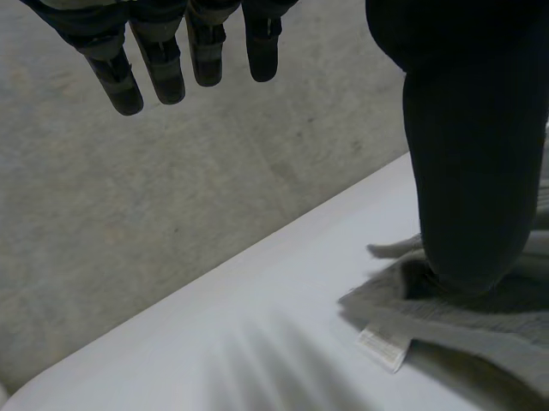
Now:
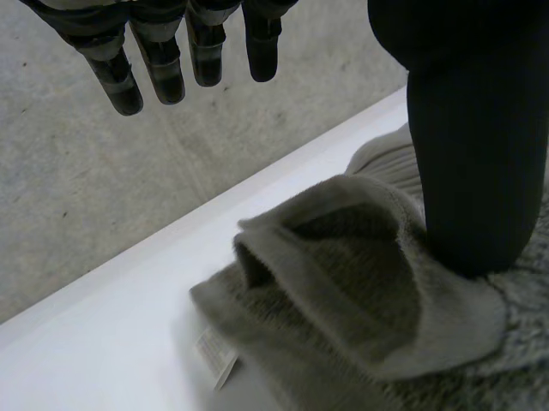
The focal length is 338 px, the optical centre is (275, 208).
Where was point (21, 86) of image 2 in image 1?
[150, 123]
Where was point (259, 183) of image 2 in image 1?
[341, 206]
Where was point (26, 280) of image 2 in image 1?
[145, 285]
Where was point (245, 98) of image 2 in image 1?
[327, 129]
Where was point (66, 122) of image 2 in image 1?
[181, 152]
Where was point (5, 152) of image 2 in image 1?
[135, 178]
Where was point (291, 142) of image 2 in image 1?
[366, 167]
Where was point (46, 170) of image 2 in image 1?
[164, 193]
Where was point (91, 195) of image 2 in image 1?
[197, 214]
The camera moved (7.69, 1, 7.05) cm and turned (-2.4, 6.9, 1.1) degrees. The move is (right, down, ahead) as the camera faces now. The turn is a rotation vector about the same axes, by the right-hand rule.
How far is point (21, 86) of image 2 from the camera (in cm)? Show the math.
Match in image 1: (150, 123)
Lens distortion: small
With the camera's turn undone = (150, 123) rotated by (2.4, -6.9, -1.1) degrees = (98, 106)
Parallax in x = 98 - 21 = 77 px
Pixels from centre = 98 - 275 = -177 px
Depth = (focal length * move right - pixels from centre * move ahead) / parallax = (338 * 7.69 - (-177) * 7.05) / 77 = (2599.22 - (-1247.85)) / 77 = 3847.07 / 77 = 50.0 cm
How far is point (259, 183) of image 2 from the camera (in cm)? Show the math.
Match in image 1: (341, 206)
Lens distortion: small
With the camera's turn undone = (341, 206) rotated by (2.4, -6.9, -1.1) degrees = (299, 191)
Parallax in x = 299 - 259 = 40 px
Pixels from centre = 299 - 275 = 24 px
Depth = (focal length * move right - pixels from centre * move ahead) / parallax = (338 * 7.69 - 24 * 7.05) / 40 = (2599.22 - 169.2) / 40 = 2430.02 / 40 = 60.8 cm
